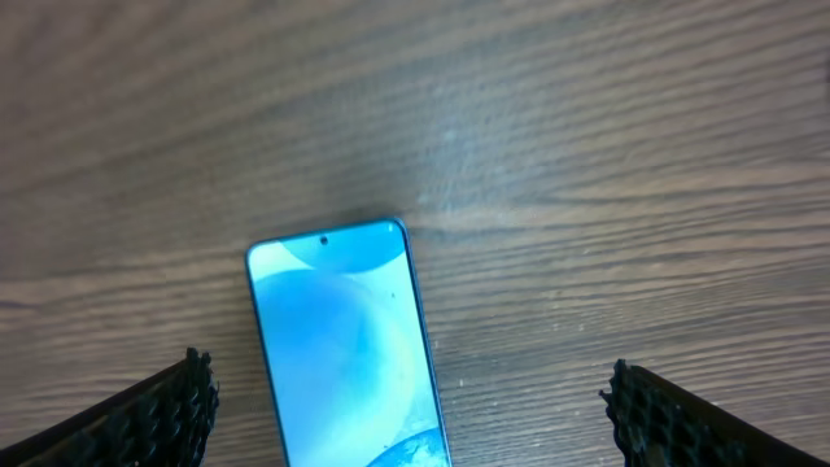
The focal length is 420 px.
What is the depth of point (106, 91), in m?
0.20
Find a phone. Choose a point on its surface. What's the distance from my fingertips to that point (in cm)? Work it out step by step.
Where the fingertips would meet: at (411, 383), depth ~ 9.5 cm
Phone: at (332, 279), depth ~ 19.2 cm
Ahead = object depth - fingertip depth = 19.2 - 9.5 = 9.7 cm
Right of the fingertips ~ -3.7 cm
Down from the fingertips ~ -1.3 cm
Distance = sqrt(ahead**2 + right**2 + down**2) = sqrt(9.7**2 + (-3.7)**2 + (-1.3)**2) = 10.5 cm
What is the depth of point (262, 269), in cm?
19.2
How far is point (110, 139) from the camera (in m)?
0.20
